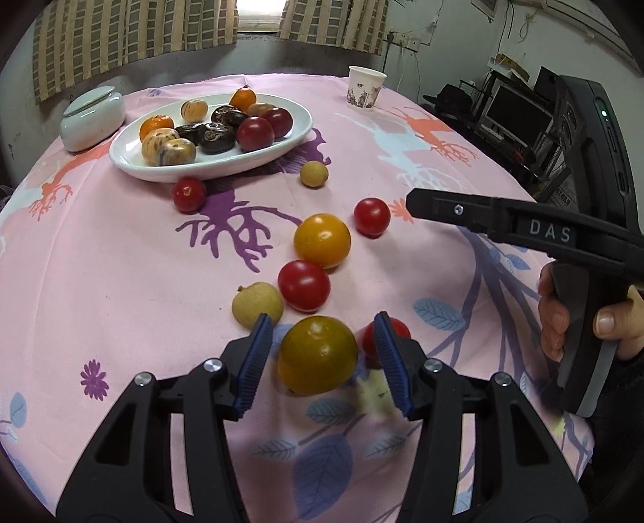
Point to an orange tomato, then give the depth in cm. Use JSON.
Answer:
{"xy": [322, 241], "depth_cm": 15.2}

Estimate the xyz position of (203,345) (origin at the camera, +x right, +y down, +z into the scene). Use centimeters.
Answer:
(-6.9, 5.2, 12.4)

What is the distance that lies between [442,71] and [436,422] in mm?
1644

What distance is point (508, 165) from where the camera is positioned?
87.0cm

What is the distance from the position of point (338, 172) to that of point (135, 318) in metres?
0.231

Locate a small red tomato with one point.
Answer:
(396, 328)

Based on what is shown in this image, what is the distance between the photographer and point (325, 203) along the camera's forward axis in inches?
8.60

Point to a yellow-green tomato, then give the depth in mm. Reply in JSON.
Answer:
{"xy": [318, 354], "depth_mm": 102}

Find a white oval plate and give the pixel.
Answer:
[129,163]

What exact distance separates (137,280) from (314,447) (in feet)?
0.508

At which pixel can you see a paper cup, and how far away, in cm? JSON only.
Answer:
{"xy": [366, 86], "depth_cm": 36.4}

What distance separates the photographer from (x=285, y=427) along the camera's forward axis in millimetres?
103

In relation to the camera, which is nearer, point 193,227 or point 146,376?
point 146,376

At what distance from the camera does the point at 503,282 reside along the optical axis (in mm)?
194

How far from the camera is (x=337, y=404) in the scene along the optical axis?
0.115 m

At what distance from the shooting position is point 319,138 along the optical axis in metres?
0.302

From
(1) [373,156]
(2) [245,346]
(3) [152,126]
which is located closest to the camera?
(2) [245,346]

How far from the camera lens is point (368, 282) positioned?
172 mm

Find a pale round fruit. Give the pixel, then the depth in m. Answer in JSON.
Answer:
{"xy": [257, 303], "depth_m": 0.128}

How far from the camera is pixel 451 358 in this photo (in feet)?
0.459

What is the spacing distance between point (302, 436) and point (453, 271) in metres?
0.173

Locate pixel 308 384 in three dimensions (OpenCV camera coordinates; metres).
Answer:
(-0.006, 0.059, 0.102)

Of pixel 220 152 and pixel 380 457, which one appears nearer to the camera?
pixel 380 457
